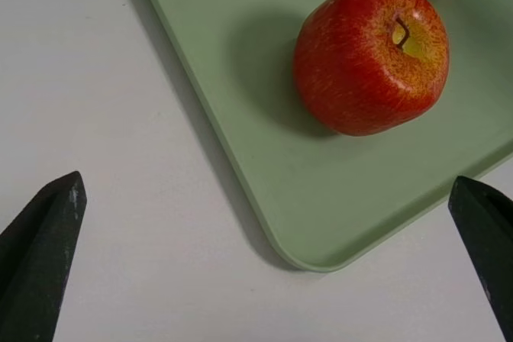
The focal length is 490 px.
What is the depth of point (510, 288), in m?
0.098
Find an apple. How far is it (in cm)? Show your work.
Location: (372, 43)
Edge pixels: (296, 86), (443, 27)
Span in the image = √((443 - 296)² + (86 - 27)²) = 158 px
Real span ≈ 8.0 cm
Depth = focal length × real span / span in the image = 490 × 8.0 / 158 = 24.8 cm
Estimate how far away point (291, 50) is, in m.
0.296
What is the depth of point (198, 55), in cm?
27.1
